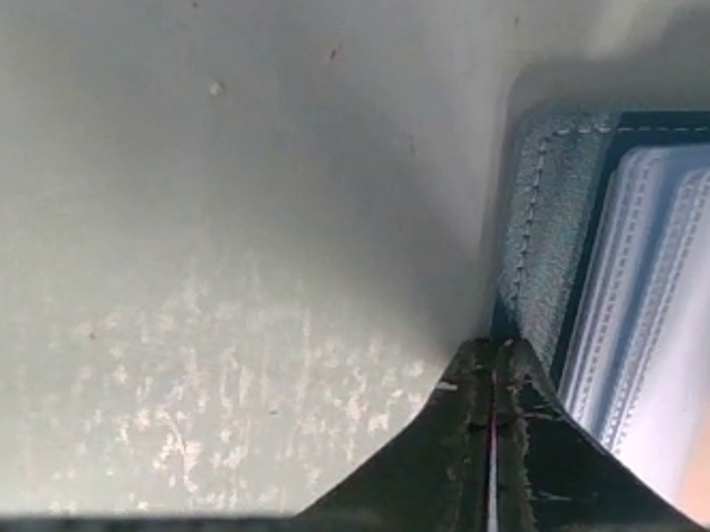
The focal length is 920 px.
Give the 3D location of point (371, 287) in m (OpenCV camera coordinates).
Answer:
(0.003, 0.003, 0.137)

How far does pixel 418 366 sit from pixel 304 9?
0.063m

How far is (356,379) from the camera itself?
0.485 feet

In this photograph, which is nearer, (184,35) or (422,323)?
(184,35)

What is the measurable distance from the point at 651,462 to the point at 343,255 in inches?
2.80

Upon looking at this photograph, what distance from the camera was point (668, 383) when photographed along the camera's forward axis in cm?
14.9

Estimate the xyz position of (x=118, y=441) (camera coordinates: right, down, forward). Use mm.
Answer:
(-34, 26, 144)

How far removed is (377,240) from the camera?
0.132 m

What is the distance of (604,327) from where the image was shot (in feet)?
0.462

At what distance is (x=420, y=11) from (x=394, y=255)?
0.121 feet

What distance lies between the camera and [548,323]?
14.3 centimetres

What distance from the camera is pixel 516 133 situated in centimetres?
12.6

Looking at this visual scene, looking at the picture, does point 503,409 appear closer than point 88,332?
Yes

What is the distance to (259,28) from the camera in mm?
110

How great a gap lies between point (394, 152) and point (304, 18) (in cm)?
2.3

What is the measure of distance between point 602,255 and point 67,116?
0.244ft

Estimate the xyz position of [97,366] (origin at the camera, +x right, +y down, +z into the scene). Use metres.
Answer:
(-0.035, 0.014, 0.135)

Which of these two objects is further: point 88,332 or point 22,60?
point 88,332

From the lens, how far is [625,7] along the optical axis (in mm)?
118

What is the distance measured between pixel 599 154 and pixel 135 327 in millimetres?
69

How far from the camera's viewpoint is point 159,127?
11.5 cm
